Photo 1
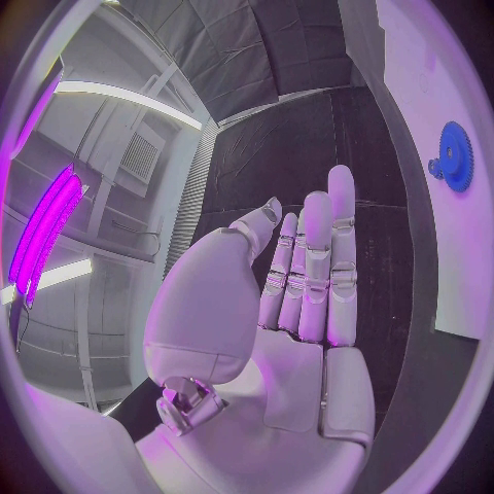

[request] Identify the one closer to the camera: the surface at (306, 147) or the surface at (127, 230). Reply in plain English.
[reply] Between the surface at (127, 230) and the surface at (306, 147), the nearer to the camera turns out to be the surface at (306, 147).
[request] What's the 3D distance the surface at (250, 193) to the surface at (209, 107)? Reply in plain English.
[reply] Straight-line distance, the surface at (250, 193) to the surface at (209, 107): 83.7 centimeters.
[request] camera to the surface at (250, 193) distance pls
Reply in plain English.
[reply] The depth of the surface at (250, 193) is 84.8 centimeters.
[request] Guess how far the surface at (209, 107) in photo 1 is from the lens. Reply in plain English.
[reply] The camera is separated from the surface at (209, 107) in photo 1 by 98.5 centimeters.
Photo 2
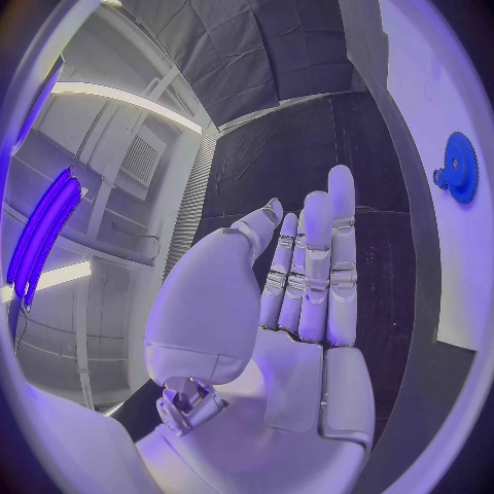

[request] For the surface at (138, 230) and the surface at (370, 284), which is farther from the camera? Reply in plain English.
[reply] Of the surface at (138, 230) and the surface at (370, 284), the one with the larger depth is the surface at (138, 230).
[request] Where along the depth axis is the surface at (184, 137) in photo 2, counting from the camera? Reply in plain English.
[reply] In camera coordinates, the surface at (184, 137) in photo 2 has a depth of 173.6 centimeters.
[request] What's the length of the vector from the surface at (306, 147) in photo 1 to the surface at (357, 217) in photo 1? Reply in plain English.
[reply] The real-world distance between the surface at (306, 147) in photo 1 and the surface at (357, 217) in photo 1 is approximately 44.0 centimeters.
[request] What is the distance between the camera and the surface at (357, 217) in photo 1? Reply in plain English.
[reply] The camera's distance to the surface at (357, 217) in photo 1 comes out to 54.9 centimeters.
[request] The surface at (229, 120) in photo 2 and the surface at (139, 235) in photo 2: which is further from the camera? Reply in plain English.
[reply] Of the two, the surface at (229, 120) in photo 2 and the surface at (139, 235) in photo 2, the farther is the surface at (139, 235) in photo 2.
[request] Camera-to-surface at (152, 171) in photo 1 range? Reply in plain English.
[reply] The surface at (152, 171) in photo 1 sits 145.8 centimeters from the camera.
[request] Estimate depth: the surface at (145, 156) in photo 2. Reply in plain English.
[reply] The surface at (145, 156) in photo 2 appears at a camera distance of 132.4 centimeters.
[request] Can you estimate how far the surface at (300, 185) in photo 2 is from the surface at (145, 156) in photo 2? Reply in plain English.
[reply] The estimated distance from the surface at (300, 185) in photo 2 to the surface at (145, 156) in photo 2 is 183.6 centimeters.
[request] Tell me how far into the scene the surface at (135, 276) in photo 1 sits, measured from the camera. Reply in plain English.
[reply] The surface at (135, 276) in photo 1 sits 136.8 centimeters from the camera.
